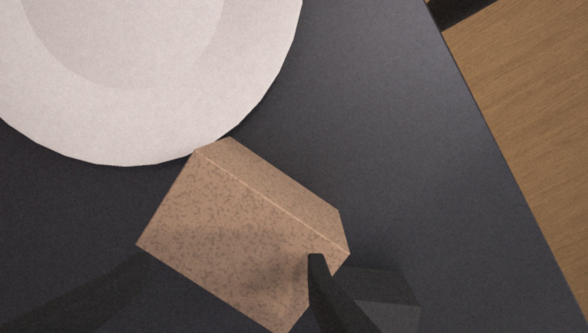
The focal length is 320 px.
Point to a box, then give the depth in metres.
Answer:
(245, 233), 0.176 metres

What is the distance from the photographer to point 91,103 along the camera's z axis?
236 millimetres

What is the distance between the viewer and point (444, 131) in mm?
236

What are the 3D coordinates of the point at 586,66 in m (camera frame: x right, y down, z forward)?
(0.966, -0.329, 1.051)

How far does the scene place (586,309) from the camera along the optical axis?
1208mm

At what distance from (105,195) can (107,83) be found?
8.9 cm

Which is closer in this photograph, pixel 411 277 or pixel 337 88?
pixel 337 88

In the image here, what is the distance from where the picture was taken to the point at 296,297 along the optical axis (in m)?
0.182

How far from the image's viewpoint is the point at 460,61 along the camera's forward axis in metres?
1.067

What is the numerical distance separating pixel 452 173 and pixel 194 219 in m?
0.188

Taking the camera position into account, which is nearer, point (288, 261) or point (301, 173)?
point (288, 261)

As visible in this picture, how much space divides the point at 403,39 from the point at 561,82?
46.67 inches

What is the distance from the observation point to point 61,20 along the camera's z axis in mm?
230

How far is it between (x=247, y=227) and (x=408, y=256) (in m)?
0.148

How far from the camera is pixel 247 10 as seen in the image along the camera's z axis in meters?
0.218

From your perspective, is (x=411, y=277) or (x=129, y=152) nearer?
(x=129, y=152)

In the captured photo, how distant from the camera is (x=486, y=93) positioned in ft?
3.548

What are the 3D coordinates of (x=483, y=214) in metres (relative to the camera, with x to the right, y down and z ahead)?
(0.147, 0.037, 0.246)
